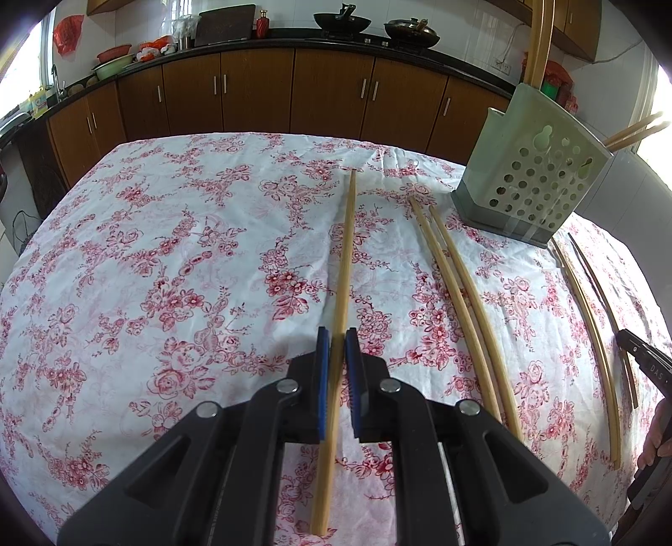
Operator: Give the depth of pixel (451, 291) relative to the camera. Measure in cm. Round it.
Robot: 16 cm
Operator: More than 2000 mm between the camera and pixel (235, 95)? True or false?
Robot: False
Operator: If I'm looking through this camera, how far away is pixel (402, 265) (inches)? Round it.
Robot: 7 in
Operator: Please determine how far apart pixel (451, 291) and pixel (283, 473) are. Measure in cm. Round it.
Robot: 15 cm
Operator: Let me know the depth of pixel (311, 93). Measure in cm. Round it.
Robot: 104 cm
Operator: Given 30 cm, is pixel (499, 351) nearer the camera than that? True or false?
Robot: True
